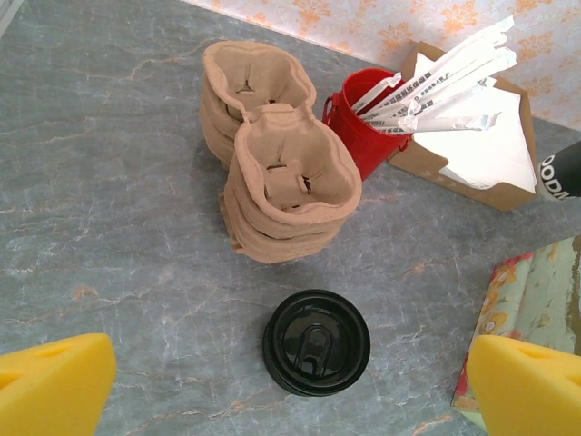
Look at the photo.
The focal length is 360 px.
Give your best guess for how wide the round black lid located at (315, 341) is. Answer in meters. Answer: 0.096 m
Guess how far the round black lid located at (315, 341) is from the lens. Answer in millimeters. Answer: 324 mm
